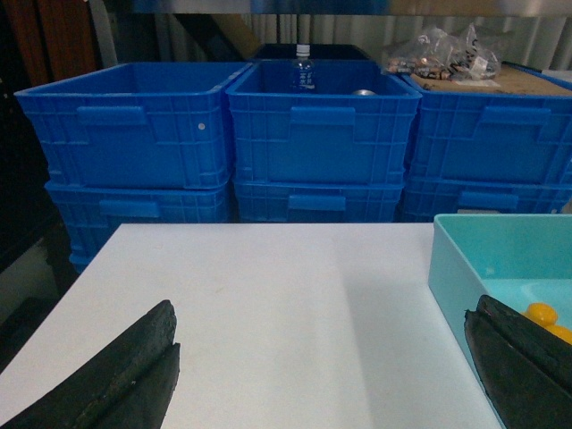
### What's the distance from my viewpoint to pixel column 294, row 302? Report lengths in cm. Digits only.
46.3

### Identify the one closer to the camera: pixel column 69, row 390 or pixel column 267, row 195.
pixel column 69, row 390

### Which is more close to camera, pixel column 231, row 275 or pixel column 204, row 379?
pixel column 204, row 379

### At what distance from the camera does pixel column 239, row 404 appear? Report lengths in cm. Digits only.
33.9

### Depth reading at pixel column 125, row 85? Report lengths in cm. Digits only.
85.2

### How far does pixel column 231, row 275 sit from pixel column 294, row 302? Report lengths in cm. Digits only.
10.4

